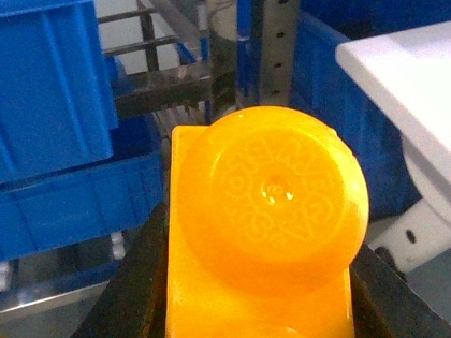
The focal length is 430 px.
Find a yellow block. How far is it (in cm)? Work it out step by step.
Location: (260, 243)
Edges: (169, 236), (362, 242)
Apparent size = sqrt((362 - 169)^2 + (242 - 236)^2) = 193 px
Actual size ≈ 3.1 cm
Distance from the camera = focal length * actual size / apparent size = 430 * 3.1 / 193 = 6.9 cm
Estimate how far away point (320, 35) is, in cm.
64.8
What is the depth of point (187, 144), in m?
0.083
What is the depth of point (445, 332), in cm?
6.3
